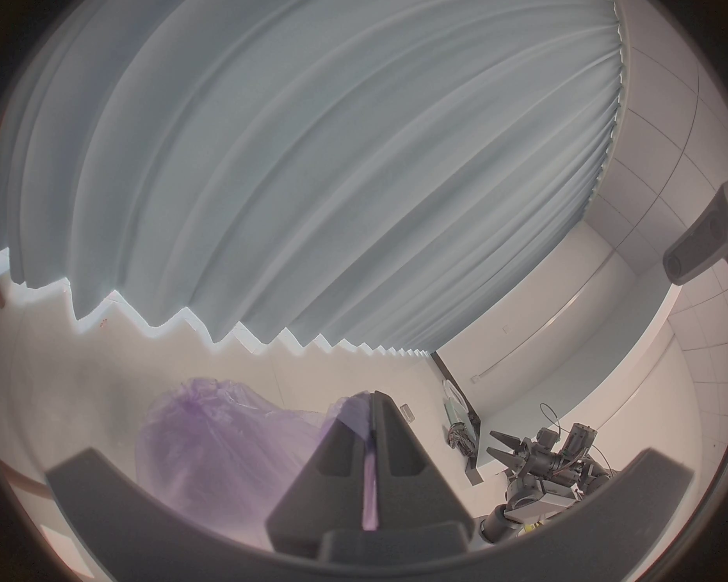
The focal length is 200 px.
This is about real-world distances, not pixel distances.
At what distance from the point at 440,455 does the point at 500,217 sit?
4.578 feet

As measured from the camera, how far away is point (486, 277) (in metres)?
1.25

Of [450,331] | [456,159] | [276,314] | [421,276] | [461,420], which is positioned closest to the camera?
[456,159]

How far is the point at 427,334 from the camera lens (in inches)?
63.70

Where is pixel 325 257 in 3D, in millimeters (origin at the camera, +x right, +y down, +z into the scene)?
(-103, -90, 531)

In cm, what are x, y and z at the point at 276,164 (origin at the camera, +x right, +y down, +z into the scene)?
(-18.6, -27.0, 36.7)

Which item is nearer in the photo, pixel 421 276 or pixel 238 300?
pixel 238 300

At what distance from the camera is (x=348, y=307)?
2.369 feet

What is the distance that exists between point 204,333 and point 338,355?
0.64 metres

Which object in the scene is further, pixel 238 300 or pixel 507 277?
pixel 507 277

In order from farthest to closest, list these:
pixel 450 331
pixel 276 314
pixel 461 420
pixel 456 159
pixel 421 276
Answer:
pixel 450 331 → pixel 461 420 → pixel 421 276 → pixel 276 314 → pixel 456 159

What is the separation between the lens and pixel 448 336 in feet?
6.94

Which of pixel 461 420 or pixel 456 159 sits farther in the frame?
pixel 461 420

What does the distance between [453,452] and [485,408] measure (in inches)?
45.06

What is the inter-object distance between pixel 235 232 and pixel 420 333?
140.9 centimetres

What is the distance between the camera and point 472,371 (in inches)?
84.68

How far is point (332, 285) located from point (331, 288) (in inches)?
0.53

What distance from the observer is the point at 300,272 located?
547 millimetres

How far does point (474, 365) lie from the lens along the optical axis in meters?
2.15

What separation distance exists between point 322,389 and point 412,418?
69.1 centimetres

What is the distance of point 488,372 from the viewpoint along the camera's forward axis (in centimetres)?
205.2

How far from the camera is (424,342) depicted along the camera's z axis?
1.78m

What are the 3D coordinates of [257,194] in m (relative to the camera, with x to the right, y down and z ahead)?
(-0.235, -0.213, 0.389)
